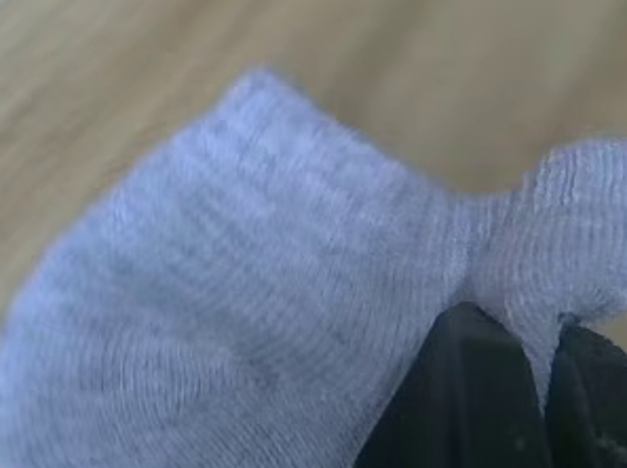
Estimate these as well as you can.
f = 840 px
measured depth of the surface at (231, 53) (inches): 6.6
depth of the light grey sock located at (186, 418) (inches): 3.4
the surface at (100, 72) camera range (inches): 6.5
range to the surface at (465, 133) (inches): 6.2
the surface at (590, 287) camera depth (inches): 3.5
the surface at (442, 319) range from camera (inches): 3.3
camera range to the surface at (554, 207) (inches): 3.8
